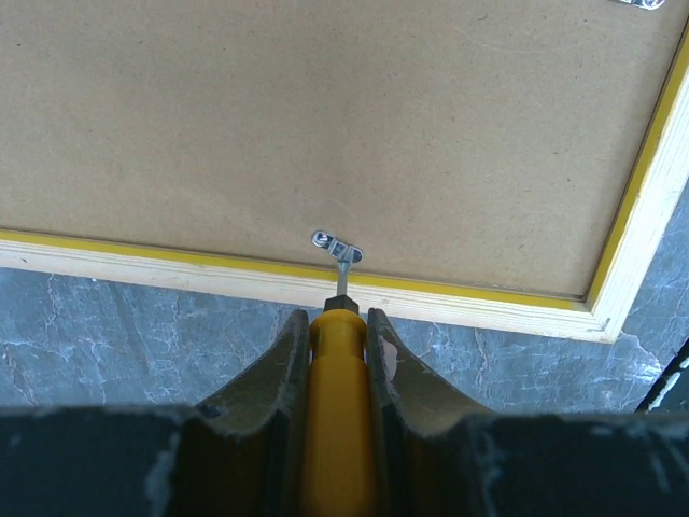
Input: Work out how far the small metal clip at [335, 247] is from the camera's viewpoint. Use a full sentence.
Output: The depth at the small metal clip at [335, 247] is 0.206 m.
Input: I want to know how far the small metal clip at [335, 247] is from the yellow-handled screwdriver at [340, 430]. Use a full sentence.
Output: Measured point to point, the small metal clip at [335, 247] and the yellow-handled screwdriver at [340, 430] are 0.123 m apart.
Input: Estimate the camera's range to the point at [199, 219]. Use a full sentence.
Output: The point at [199, 219] is at a depth of 0.209 m.
Input: So how far away from us is the point at [418, 282] in this picture? Use a full sentence.
Output: From the lens, the point at [418, 282] is about 0.211 m away.
Input: Estimate the distance between the camera and the yellow-handled screwdriver at [340, 430]. Use a full sentence.
Output: From the lens, the yellow-handled screwdriver at [340, 430] is about 0.089 m away.
Input: For the point at [664, 352] and the point at [140, 373], whose distance to the camera is larger? Use a full sentence.
Output: Of the two, the point at [664, 352] and the point at [140, 373], the farther is the point at [140, 373].
